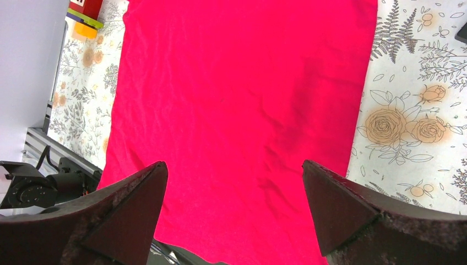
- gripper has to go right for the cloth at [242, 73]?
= Yes.
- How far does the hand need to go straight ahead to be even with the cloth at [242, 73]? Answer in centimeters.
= 21.8
